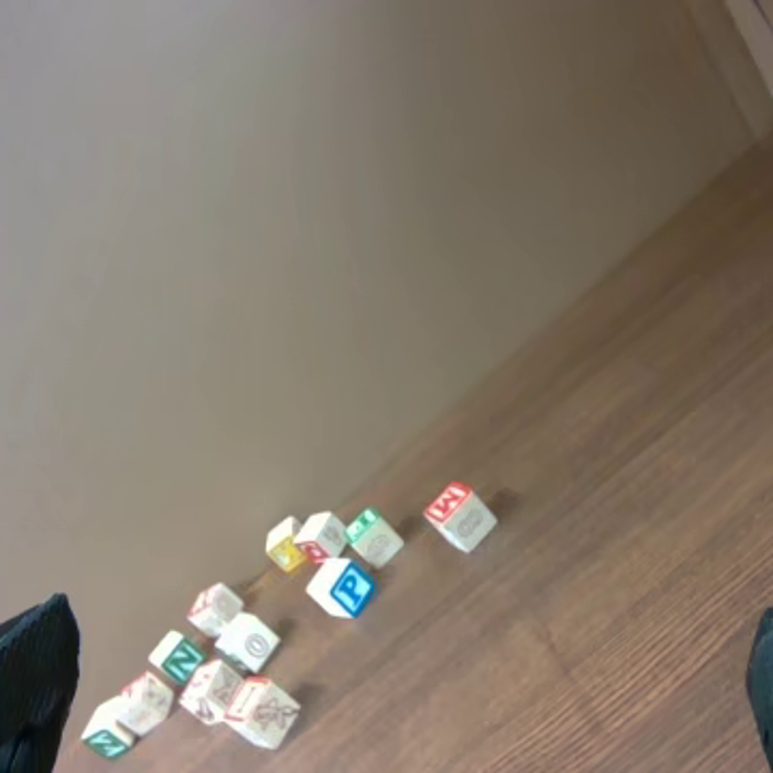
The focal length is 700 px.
<question>For alignment with the blue-lettered cube at (342, 582), what lateral step should the arm take? Reply in plain English.</question>
<answer>The side-to-side move that centers the gripper on the blue-lettered cube at (342, 582) is 2.1 in to the left.</answer>
<question>How much farther forward along the gripper's pointing direction is the blue-lettered cube at (342, 582) than the fingertips? Reply in plain English.</question>
<answer>The forward distance from the fingertips along the gripper's axis to the blue-lettered cube at (342, 582) is 12.4 in.</answer>
